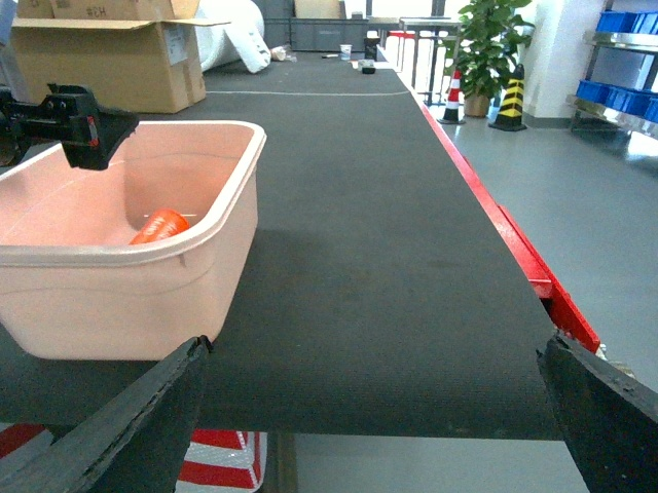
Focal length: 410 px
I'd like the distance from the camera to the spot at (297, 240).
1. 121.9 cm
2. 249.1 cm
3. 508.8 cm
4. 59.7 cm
4
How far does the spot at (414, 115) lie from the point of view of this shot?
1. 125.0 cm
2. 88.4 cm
1
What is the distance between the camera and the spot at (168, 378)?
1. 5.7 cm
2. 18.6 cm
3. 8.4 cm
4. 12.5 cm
3
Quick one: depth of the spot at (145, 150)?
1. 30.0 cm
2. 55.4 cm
2
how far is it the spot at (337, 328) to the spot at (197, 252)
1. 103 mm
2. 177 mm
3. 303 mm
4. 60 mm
2
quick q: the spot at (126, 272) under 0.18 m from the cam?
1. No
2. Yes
1
